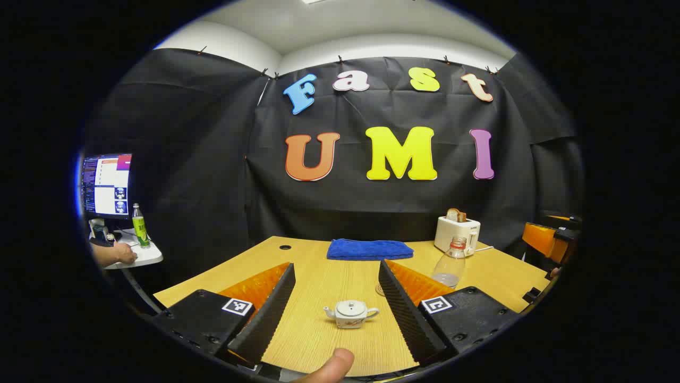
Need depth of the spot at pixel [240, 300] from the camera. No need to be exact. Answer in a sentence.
It's about 7 cm away.
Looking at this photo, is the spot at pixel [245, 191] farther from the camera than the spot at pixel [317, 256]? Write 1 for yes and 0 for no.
1
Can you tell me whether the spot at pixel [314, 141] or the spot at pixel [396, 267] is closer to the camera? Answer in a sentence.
The spot at pixel [396, 267] is nearer.
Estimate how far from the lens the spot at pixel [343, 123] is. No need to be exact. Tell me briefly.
Roughly 83 cm from the viewpoint.
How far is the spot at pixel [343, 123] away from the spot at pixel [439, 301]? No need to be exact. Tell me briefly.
roughly 91 cm
